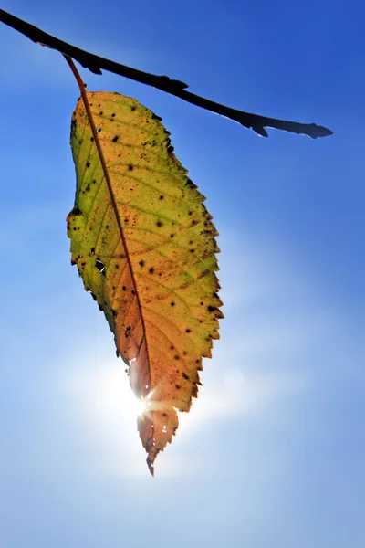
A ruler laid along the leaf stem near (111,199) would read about 7.9 centimeters.
